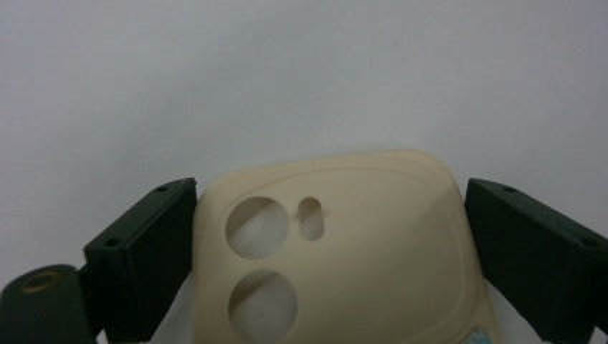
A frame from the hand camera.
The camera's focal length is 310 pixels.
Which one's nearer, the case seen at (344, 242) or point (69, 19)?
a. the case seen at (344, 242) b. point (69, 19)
a. the case seen at (344, 242)
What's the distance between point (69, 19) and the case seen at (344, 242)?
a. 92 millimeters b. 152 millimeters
b. 152 millimeters
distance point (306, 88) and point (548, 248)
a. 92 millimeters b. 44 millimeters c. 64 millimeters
a. 92 millimeters
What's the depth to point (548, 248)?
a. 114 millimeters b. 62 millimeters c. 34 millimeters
b. 62 millimeters
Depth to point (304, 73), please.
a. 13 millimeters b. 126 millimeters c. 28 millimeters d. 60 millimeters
b. 126 millimeters
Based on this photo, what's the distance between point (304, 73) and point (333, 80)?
12 millimeters
